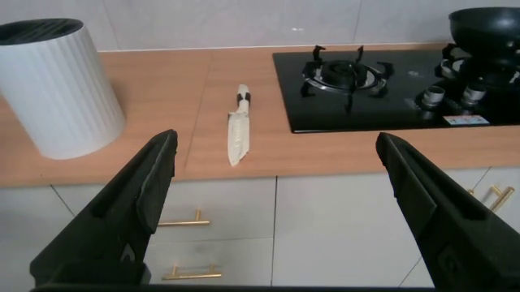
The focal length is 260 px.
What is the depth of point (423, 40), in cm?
90.0
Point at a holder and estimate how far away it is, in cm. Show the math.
Position in the image: (59, 85)
Opposite edges: (27, 20), (83, 155)
Size in pixels = √((83 − 27)² + (155 − 20)²) = 146 px
True size ≈ 22.9 cm
Depth = focal length × true size / size in pixels = 260 × 22.9 / 146 = 40.8 cm
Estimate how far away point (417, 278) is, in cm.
86.1
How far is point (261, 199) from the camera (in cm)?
50.7
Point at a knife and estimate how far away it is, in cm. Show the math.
Position in the image: (236, 135)
Opposite edges: (227, 125), (249, 125)
Size in pixels = 249 − 227 = 22 px
True size ≈ 4.3 cm
Depth = focal length × true size / size in pixels = 260 × 4.3 / 22 = 50.8 cm
